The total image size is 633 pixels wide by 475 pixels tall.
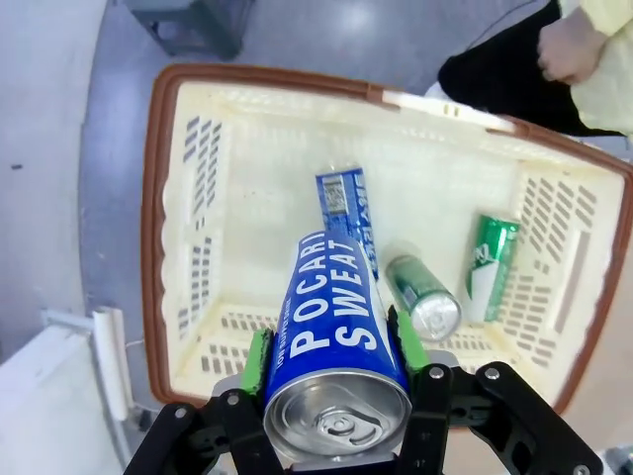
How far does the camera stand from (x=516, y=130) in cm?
21.4

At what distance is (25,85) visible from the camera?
875mm

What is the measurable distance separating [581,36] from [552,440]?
51.2cm

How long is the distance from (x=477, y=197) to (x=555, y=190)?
106 millimetres

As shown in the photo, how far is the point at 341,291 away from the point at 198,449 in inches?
3.23

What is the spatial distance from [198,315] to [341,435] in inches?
11.17

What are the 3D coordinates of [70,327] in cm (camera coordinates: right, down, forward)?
(-120.3, 41.1, 144.0)

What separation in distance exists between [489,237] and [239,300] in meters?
0.32

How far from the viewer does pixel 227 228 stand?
16.90 inches

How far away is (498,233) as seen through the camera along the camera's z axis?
383mm

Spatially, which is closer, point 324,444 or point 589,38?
point 324,444

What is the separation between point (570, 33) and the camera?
1.123 feet

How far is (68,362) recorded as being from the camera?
126.7 cm

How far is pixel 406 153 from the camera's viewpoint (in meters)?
0.41

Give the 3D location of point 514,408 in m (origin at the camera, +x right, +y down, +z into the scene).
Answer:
(0.056, 0.047, 0.084)

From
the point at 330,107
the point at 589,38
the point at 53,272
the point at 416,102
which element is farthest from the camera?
the point at 53,272

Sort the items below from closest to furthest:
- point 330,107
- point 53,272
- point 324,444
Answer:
point 324,444 → point 330,107 → point 53,272

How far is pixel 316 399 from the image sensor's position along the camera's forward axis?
0.10 meters

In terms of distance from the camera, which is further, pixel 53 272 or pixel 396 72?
pixel 53 272

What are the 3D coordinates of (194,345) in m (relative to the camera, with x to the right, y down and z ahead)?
(-0.123, 0.104, 0.339)

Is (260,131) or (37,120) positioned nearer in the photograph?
(260,131)

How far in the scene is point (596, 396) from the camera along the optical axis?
514mm

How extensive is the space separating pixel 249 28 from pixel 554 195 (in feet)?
3.82
